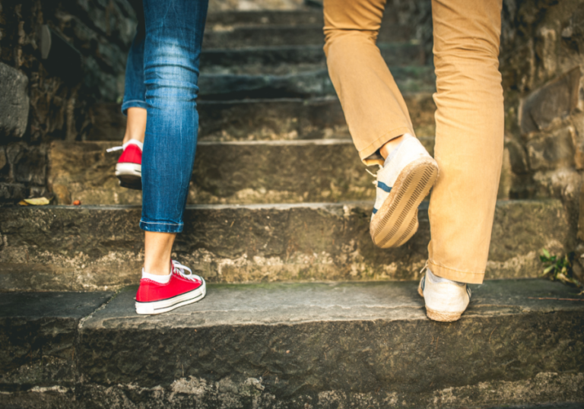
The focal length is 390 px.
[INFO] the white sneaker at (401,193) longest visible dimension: 271 millimeters
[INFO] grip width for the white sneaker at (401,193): 115 millimeters
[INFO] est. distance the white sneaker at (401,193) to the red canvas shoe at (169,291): 661 millimeters
